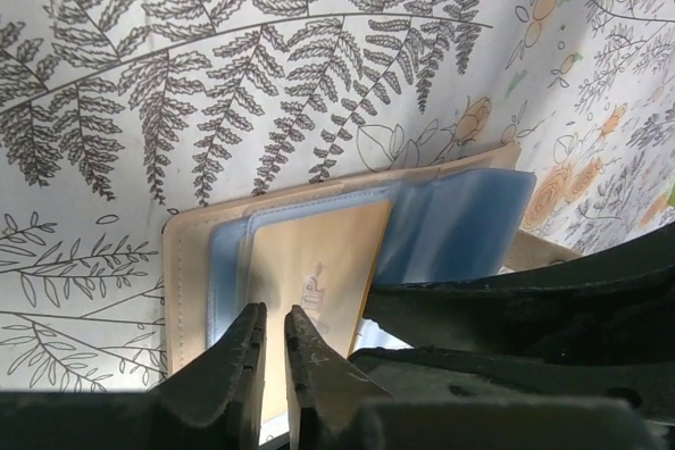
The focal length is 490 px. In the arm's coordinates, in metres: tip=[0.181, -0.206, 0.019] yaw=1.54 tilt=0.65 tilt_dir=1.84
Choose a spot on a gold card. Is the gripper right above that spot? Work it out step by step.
Gold card: at (311, 251)
Spot straight below the gripper: (255, 295)
Error right in the image ≈ 0.022 m
Error up in the image ≈ 0.009 m
Image right, in the arm's axes = (cos(yaw), sin(yaw)) = (cos(1.54), sin(1.54)) = (0.031, 1.000)
Image up, in the arm's axes = (-sin(yaw), cos(yaw)) = (-1.000, 0.031)
Move = error right × image right + error up × image up = 0.022 × (0.031, 1.000) + 0.009 × (-1.000, 0.031) = (-0.008, 0.022) m
Goal = tip + move = (0.181, -0.206) + (-0.008, 0.022) = (0.173, -0.184) m
Length of the move = √((-0.008)² + 0.022²) = 0.023 m
Lined up (within 0.02 m)? 0.023 ≥ 0.02, so no
